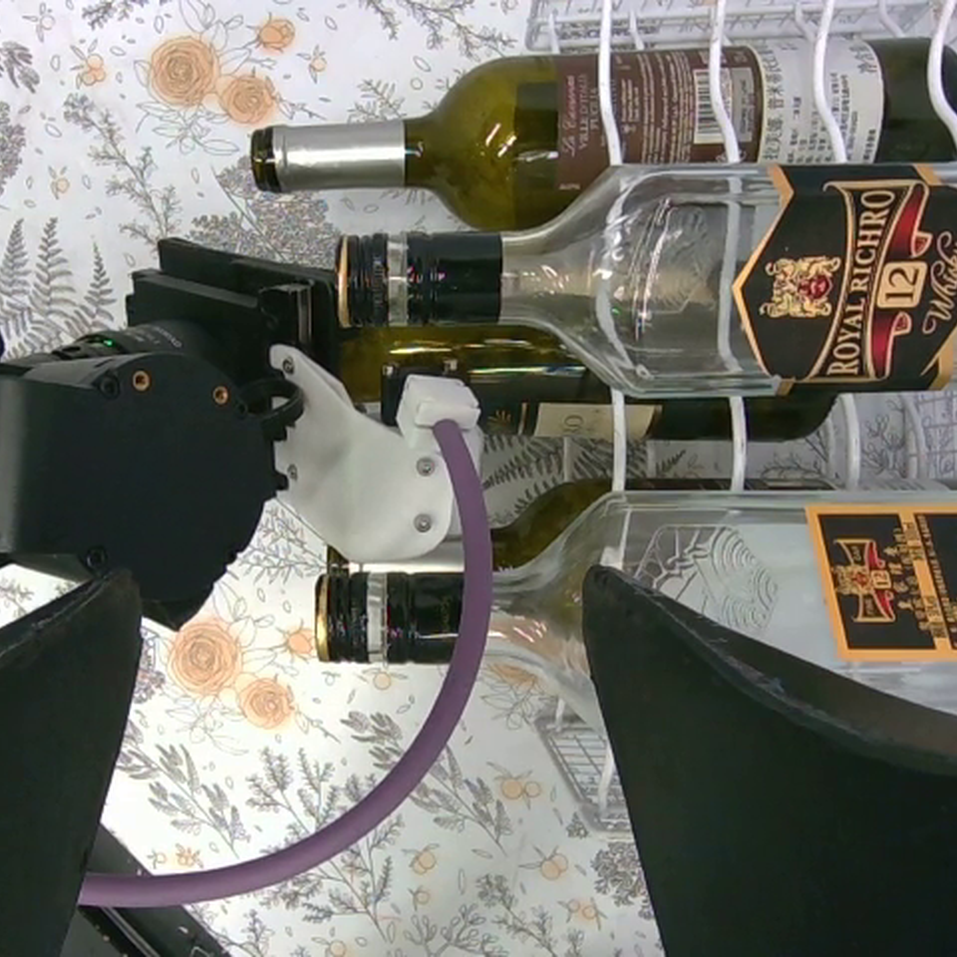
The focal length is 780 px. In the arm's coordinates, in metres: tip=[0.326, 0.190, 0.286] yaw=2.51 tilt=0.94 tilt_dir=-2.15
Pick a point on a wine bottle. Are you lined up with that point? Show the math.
Wine bottle: at (870, 587)
Where the gripper would land if it went straight down: (381, 569)
Gap right in the image ≈ 0.135 m
Gap up in the image ≈ -0.005 m
Image right, in the arm's axes = (cos(yaw), sin(yaw)) = (cos(2.51), sin(2.51)) = (-0.807, 0.590)
Image up, in the arm's axes = (-sin(yaw), cos(yaw)) = (-0.590, -0.807)
Move = gap right · image right + gap up · image up = 0.135 · (-0.807, 0.590) + (-0.005) · (-0.590, -0.807) = (-0.106, 0.084) m
Target = tip + move = (0.326, 0.190) + (-0.106, 0.084) = (0.220, 0.274) m
Distance to move = √((-0.106)² + 0.084²) = 0.135 m
Lined up (within 0.02 m)? 0.135 ≥ 0.02, so no
